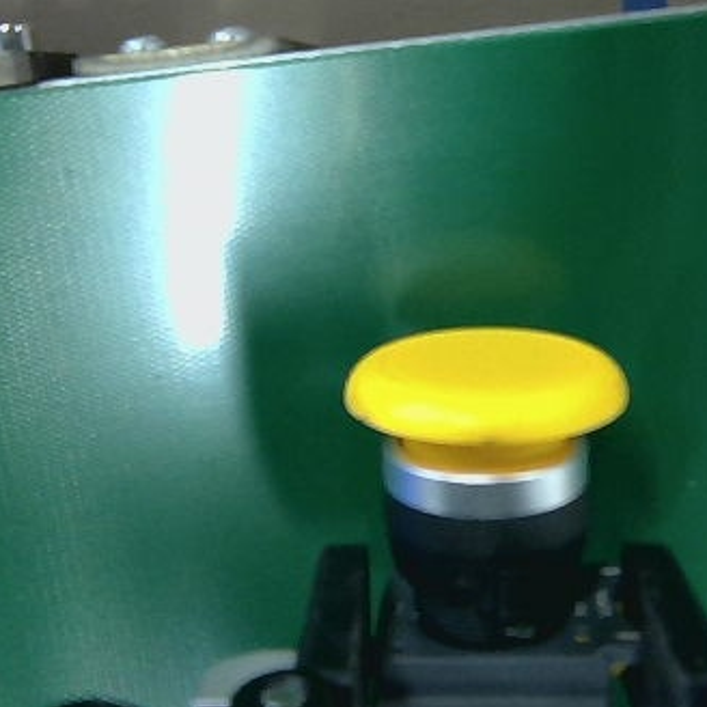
Query: Sideways, where's the yellow-capped button compared to the fingertips, in cm? Use signs: + is left.
Result: 0.7
Query: To have my jaws aim straight at the yellow-capped button, which way in my camera view: up or down?
Result: up
Query: How far off is the yellow-capped button from whoever took this picture, in cm?
Result: 14.2
